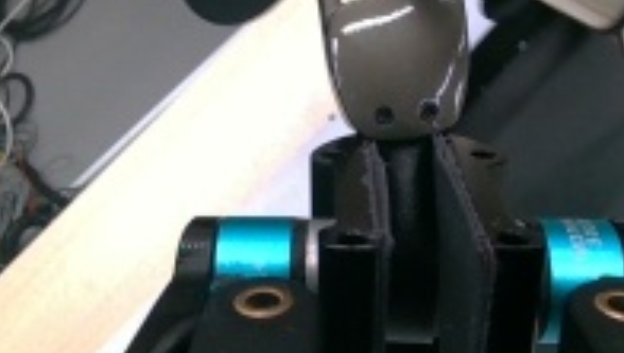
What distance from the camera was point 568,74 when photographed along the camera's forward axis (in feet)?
0.877

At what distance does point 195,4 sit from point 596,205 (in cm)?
18.9

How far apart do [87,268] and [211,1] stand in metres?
0.255

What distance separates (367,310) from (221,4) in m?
0.058

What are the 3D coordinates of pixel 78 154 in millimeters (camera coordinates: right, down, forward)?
(-395, -38, 1184)

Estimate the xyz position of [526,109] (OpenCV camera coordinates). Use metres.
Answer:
(0.085, -0.026, 0.268)

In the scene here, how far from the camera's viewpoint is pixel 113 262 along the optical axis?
0.332 m

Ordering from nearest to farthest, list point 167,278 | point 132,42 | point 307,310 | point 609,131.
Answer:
point 307,310
point 609,131
point 167,278
point 132,42

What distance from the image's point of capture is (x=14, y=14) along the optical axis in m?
1.331

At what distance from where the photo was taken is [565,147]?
0.850 feet

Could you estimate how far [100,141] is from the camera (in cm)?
117.3

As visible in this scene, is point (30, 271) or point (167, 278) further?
point (30, 271)

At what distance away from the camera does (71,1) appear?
4.256ft

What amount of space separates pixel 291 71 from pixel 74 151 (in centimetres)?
94.0

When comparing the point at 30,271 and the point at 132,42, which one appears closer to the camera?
the point at 30,271

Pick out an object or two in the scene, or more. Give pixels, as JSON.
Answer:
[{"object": "grey-brown carabiner key tag", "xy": [393, 46]}]

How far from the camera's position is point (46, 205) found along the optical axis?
1177 mm

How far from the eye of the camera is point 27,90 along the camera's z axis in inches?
49.95
